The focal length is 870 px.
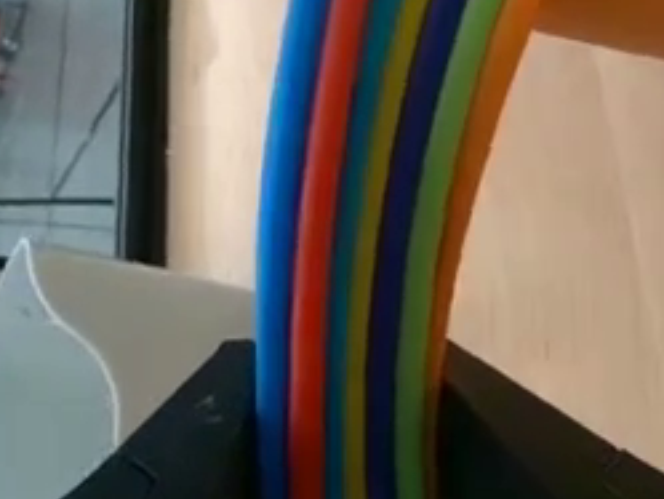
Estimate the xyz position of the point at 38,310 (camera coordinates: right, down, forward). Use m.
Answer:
(-0.109, 0.023, 0.312)

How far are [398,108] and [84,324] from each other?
17.1 centimetres

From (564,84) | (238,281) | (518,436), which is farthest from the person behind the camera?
(238,281)

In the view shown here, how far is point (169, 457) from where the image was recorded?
0.231 feet

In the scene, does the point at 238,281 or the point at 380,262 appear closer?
the point at 380,262

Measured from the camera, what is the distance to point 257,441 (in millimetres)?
83

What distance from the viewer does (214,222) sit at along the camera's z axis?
34.1 centimetres

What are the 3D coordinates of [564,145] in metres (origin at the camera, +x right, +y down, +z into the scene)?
(0.046, -0.021, 0.175)

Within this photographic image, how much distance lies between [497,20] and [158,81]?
367 mm

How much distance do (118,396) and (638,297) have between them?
5.36 inches

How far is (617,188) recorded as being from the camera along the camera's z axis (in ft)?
0.529

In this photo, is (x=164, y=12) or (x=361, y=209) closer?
(x=361, y=209)

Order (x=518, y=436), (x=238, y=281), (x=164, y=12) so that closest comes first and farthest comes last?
(x=518, y=436), (x=238, y=281), (x=164, y=12)

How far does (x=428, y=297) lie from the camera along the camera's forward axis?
0.087 meters

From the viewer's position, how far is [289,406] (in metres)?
0.087

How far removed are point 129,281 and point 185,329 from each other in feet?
0.070

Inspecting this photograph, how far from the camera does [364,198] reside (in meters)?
0.082

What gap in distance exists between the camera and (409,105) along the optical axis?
0.079 meters

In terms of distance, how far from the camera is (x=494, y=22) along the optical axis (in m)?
0.077

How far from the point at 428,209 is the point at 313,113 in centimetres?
1.4

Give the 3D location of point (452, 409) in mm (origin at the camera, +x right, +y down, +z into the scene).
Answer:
(12, 16, 89)

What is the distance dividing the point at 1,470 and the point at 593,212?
0.255 meters

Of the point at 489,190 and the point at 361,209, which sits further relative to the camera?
the point at 489,190
